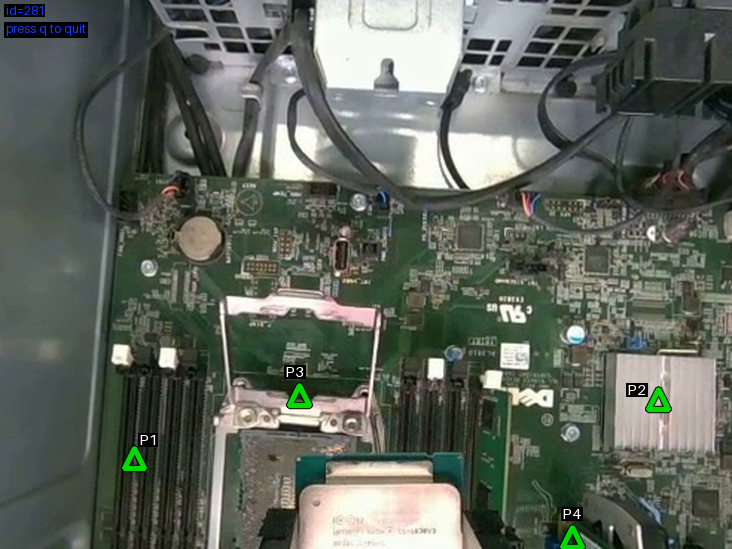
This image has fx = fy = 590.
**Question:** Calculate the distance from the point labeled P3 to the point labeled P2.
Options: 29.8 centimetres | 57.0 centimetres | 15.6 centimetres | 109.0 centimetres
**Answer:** 15.6 centimetres

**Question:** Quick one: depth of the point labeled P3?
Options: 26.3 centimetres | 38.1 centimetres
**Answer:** 26.3 centimetres

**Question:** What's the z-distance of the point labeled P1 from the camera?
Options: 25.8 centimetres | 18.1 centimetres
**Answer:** 25.8 centimetres

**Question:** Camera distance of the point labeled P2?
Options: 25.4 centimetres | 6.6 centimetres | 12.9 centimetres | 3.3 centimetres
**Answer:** 25.4 centimetres

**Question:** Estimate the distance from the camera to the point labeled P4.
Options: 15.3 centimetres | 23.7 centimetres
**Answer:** 23.7 centimetres

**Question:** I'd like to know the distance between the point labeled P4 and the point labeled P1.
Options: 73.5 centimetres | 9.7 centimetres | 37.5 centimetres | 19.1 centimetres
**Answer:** 19.1 centimetres

